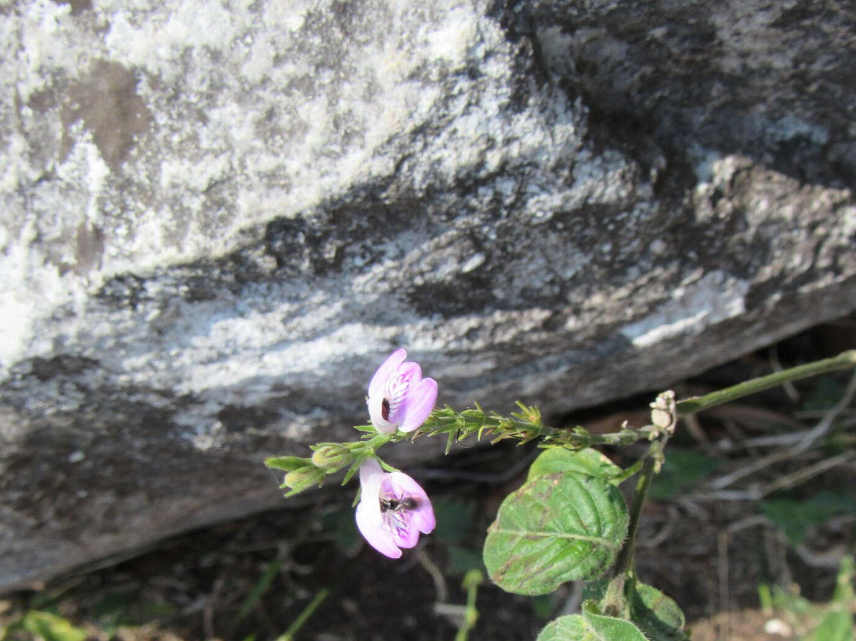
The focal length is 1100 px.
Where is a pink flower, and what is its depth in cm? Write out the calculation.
Location: (392, 510)
Edge pixels: (372, 457), (406, 547)
Size in the image = sqrt((406 - 372)^2 + (547 - 457)^2) = 96 px
True size ≈ 1.9 cm
Depth = focal length * true size / size in the image = 1100 * 1.9 / 96 = 21.8 cm
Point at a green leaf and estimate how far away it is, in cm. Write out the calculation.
Location: (555, 532)
Edge pixels: (487, 569), (622, 497)
Size in the image = sqrt((622 - 487)^2 + (569 - 497)^2) = 153 px
True size ≈ 3.3 cm
Depth = focal length * true size / size in the image = 1100 * 3.3 / 153 = 23.7 cm
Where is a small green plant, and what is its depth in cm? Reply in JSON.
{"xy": [819, 637], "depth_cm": 38.6}
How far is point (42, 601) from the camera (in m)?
0.377
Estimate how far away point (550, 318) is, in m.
0.268
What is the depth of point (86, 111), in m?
0.239
